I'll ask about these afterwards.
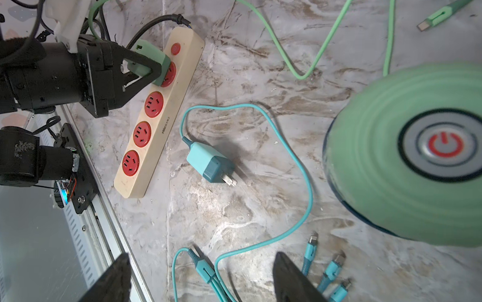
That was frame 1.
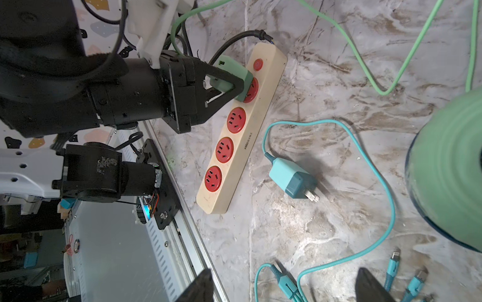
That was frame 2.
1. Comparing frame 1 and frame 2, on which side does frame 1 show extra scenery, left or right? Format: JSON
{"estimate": "right"}
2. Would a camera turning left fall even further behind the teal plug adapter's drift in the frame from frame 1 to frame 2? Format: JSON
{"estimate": "yes"}
